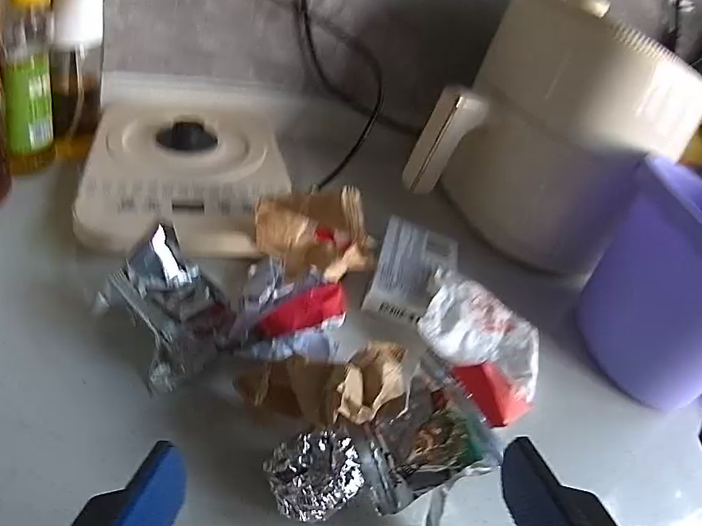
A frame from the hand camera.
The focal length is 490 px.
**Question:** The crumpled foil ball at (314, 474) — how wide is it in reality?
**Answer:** 0.043 meters.

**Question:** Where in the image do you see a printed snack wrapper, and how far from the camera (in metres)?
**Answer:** (433, 445), 0.229 meters

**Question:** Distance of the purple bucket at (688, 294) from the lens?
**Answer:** 0.283 meters.

